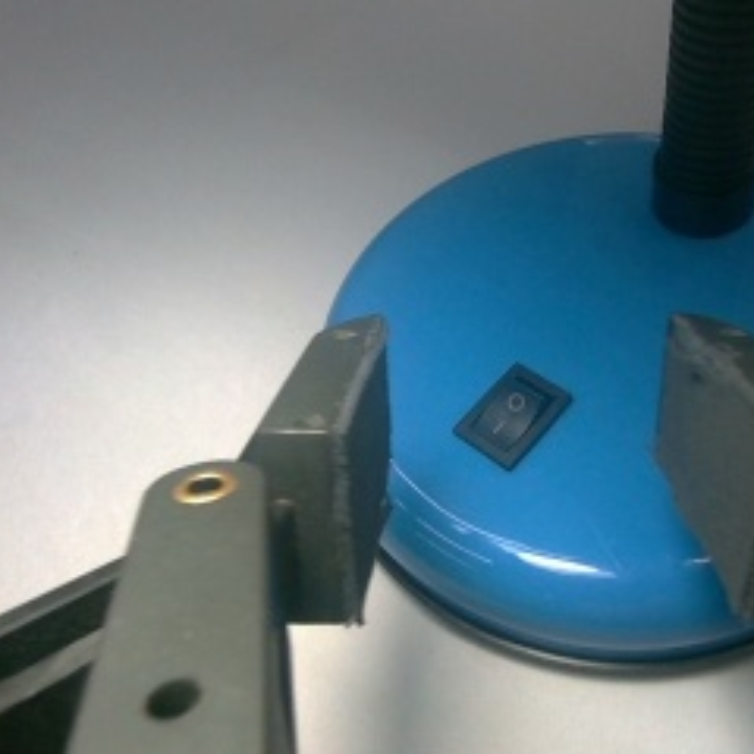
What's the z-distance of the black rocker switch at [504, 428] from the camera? ~13.8 cm
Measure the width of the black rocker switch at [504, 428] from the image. ~1.9 cm
